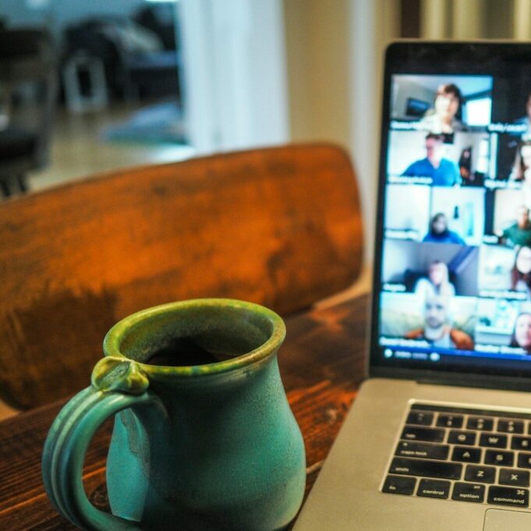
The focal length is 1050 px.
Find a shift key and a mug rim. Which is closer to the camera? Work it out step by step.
Shift key: at (426, 469), depth ≈ 56.2 cm
Mug rim: at (205, 368), depth ≈ 46.4 cm
Depths: 46.4 < 56.2
Answer: mug rim
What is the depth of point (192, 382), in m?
0.466
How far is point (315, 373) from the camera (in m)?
0.700
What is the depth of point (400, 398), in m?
0.634
